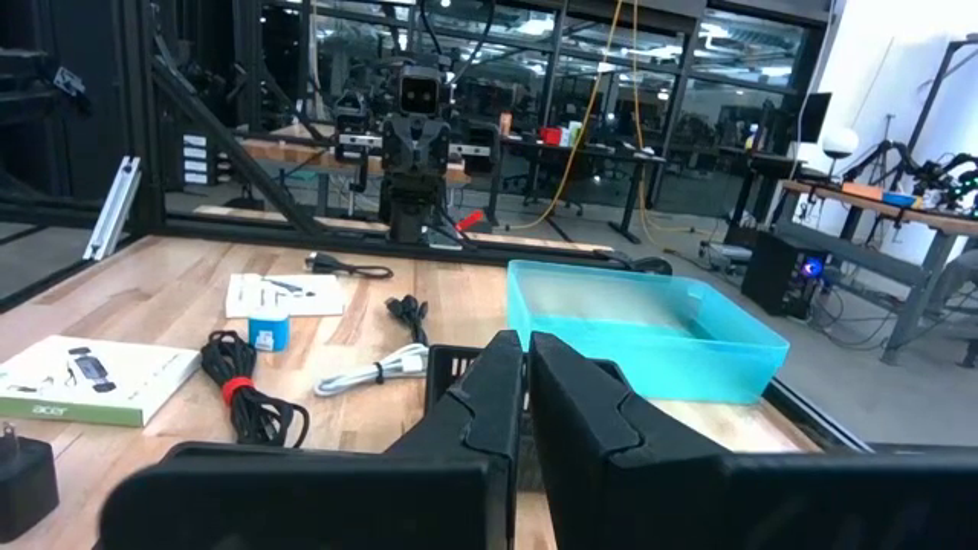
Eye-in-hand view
> How far off is the small power adapter from the hand's fingertips?
30.0 cm.
> Is it a move to the right to line the TCP up with the small black basket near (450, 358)? True or false?
False.
> Along the gripper's forward direction, how far do the fingertips have left to the small black basket?
25.4 cm.
